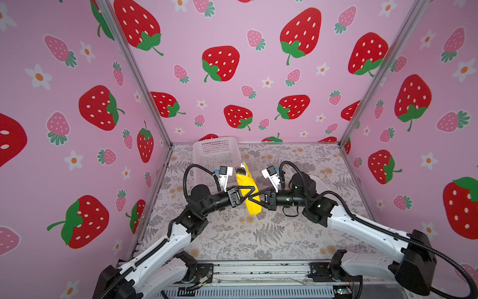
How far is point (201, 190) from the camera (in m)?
0.562
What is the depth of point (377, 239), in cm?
45.2
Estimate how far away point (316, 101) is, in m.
1.051
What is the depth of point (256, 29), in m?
0.788
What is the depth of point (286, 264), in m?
0.784
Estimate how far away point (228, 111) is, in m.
1.094
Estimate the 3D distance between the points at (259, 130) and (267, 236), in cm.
66.0
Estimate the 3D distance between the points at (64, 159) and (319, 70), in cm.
109.0
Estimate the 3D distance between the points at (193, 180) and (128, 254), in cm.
44.7
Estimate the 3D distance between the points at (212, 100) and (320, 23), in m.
0.626
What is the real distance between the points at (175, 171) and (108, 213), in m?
0.417
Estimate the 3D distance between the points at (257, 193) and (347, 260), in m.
0.383
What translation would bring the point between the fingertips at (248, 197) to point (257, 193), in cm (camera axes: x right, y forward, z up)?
3.0, -0.8, 1.8
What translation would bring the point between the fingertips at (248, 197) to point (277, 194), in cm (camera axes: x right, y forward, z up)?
9.9, -4.3, 2.0
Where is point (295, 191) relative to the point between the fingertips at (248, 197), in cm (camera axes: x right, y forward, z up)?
14.6, -9.2, 3.8
